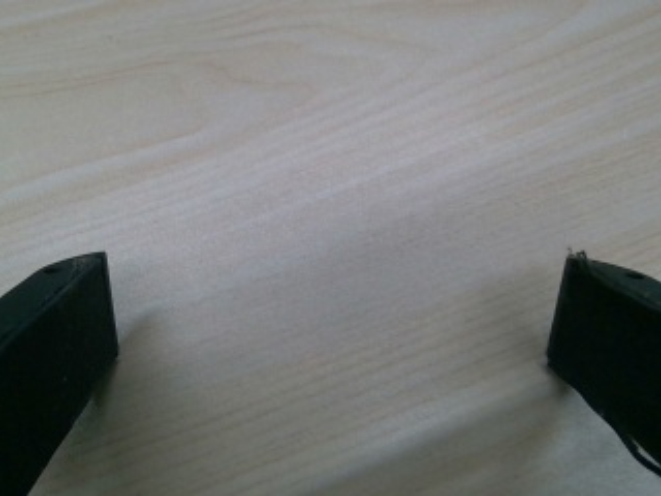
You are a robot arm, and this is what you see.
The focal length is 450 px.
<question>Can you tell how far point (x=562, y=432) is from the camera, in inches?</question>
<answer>3.8 in</answer>
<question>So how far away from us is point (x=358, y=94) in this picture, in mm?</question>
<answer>131 mm</answer>
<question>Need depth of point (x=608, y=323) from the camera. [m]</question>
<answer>0.077 m</answer>
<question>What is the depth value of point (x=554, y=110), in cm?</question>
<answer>13.2 cm</answer>
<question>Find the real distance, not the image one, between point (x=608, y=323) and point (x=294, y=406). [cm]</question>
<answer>5.9 cm</answer>
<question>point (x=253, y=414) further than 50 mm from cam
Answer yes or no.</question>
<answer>Yes</answer>
